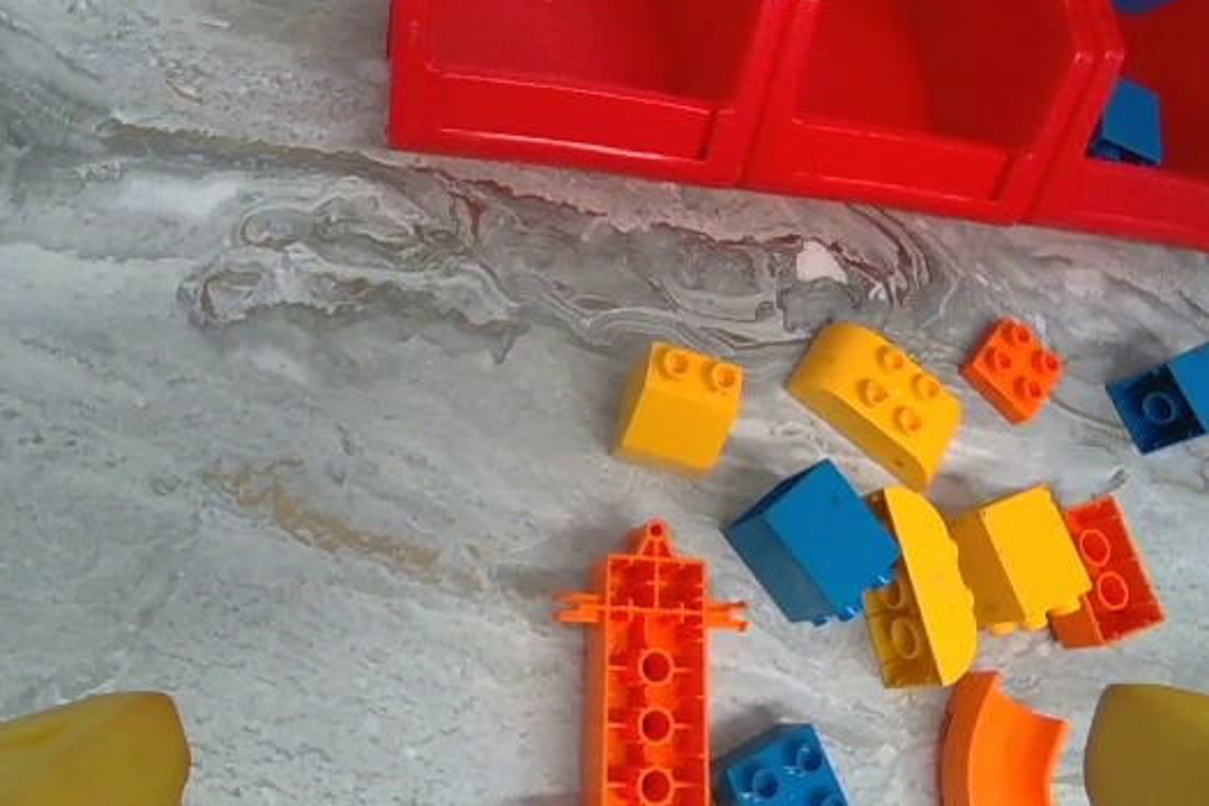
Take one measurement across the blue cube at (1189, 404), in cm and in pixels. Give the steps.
Actual size ≈ 3.1 cm
Endpoints: (1170, 360), (1202, 434)
Apparent size = √((1202 − 1170)² + (434 − 360)²) = 81 px
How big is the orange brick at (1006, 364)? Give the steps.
Actual size ≈ 3.1 cm
Endpoints: (984, 344), (1043, 399)
Apparent size = √((1043 − 984)² + (399 − 344)²) = 81 px
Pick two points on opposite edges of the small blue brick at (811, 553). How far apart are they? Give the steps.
Actual size ≈ 4.2 cm
Endpoints: (767, 590), (867, 508)
Apparent size = √((867 − 767)² + (590 − 508)²) = 129 px
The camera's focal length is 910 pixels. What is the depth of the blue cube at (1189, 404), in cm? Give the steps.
Depth = focal length × actual size / apparent size = 910 × 3.1 / 81 = 34.8 cm
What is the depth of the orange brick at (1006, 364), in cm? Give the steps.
Depth = focal length × actual size / apparent size = 910 × 3.1 / 81 = 34.8 cm
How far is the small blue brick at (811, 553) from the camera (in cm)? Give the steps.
Depth = focal length × actual size / apparent size = 910 × 4.2 / 129 = 29.6 cm
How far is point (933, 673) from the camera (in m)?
0.28
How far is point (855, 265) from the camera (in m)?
0.36
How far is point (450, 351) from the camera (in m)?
0.29
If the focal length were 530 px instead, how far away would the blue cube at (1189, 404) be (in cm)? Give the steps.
Depth = focal length × actual size / apparent size = 530 × 3.1 / 81 = 20.3 cm
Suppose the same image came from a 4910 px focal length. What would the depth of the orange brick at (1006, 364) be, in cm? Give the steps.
Depth = focal length × actual size / apparent size = 4910 × 3.1 / 81 = 187.9 cm
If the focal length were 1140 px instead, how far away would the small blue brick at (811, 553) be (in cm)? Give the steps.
Depth = focal length × actual size / apparent size = 1140 × 4.2 / 129 = 37.1 cm
